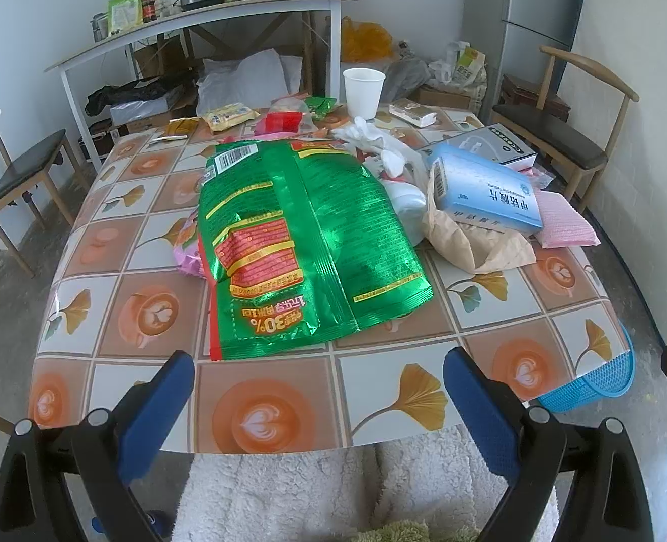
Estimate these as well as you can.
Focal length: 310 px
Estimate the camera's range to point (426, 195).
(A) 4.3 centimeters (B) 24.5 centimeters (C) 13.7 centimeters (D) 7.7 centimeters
(B)
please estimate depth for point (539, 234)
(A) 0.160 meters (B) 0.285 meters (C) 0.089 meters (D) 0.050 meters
(B)
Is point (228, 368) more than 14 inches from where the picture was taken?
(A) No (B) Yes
(A)
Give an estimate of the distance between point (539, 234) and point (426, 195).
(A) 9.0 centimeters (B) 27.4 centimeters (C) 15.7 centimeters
(C)
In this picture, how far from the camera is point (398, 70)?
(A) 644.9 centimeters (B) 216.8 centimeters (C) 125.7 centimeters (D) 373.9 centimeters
(C)
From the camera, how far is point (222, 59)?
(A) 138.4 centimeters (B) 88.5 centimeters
(A)
